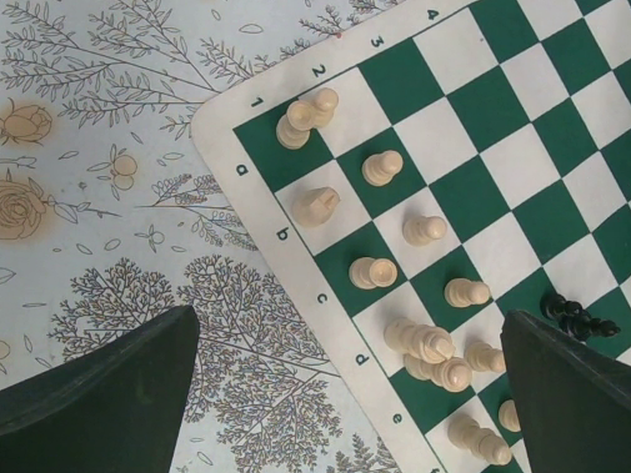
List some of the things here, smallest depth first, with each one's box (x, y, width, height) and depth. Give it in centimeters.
beige chess piece: [384, 318, 72, 45]; 23.7 cm
beige chess piece: [404, 354, 67, 38]; 23.8 cm
beige chess piece: [291, 187, 49, 40]; 24.3 cm
beige chess piece: [311, 89, 29, 40]; 25.1 cm
beige chess piece: [276, 100, 41, 50]; 25.8 cm
beige chess piece: [349, 257, 50, 33]; 25.9 cm
beige chess piece: [362, 150, 42, 37]; 26.7 cm
beige chess piece: [402, 216, 45, 31]; 27.2 cm
beige chess piece: [445, 278, 46, 29]; 28.1 cm
beige chess piece: [447, 414, 65, 52]; 28.2 cm
beige chess piece: [464, 341, 41, 32]; 28.7 cm
black chess piece: [591, 318, 30, 20]; 29.0 cm
black chess piece: [540, 292, 42, 30]; 30.4 cm

